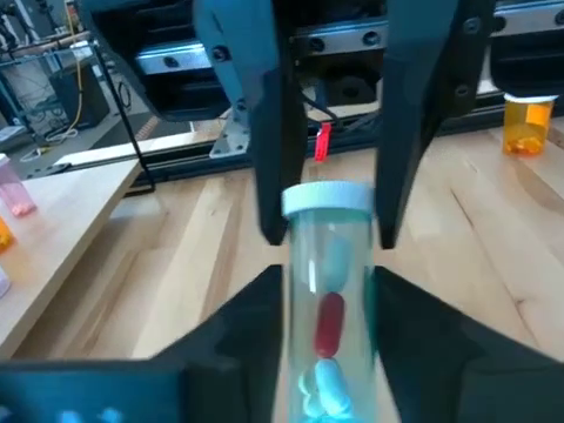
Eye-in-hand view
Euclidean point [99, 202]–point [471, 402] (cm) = 40.4
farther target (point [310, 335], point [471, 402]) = point [310, 335]
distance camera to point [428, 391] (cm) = 6.6
